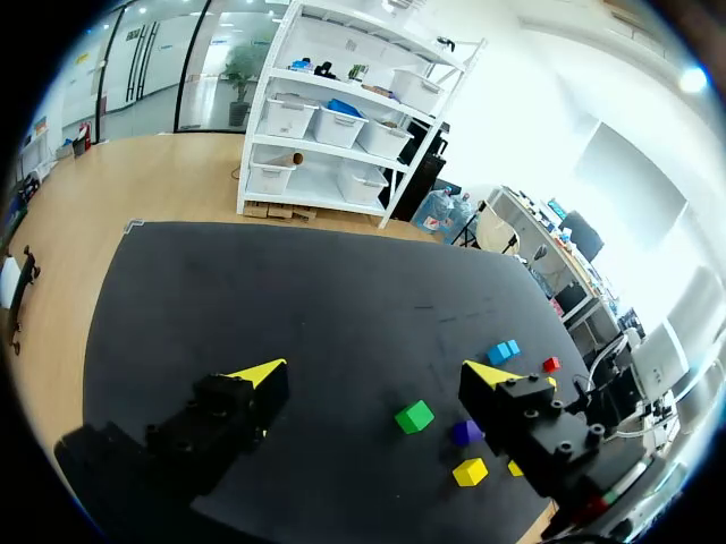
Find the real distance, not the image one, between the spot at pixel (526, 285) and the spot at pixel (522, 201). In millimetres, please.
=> approx 1889 millimetres
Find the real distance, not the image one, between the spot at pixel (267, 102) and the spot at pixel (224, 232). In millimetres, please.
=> approx 1154 millimetres
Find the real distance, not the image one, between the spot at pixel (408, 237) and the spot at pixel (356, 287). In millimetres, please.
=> approx 1665 millimetres
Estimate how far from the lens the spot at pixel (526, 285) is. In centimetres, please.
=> Around 71.3 centimetres.
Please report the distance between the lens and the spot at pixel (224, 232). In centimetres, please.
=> 33.6 centimetres from the camera.
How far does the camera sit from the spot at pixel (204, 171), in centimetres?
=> Approximately 149.0 centimetres.
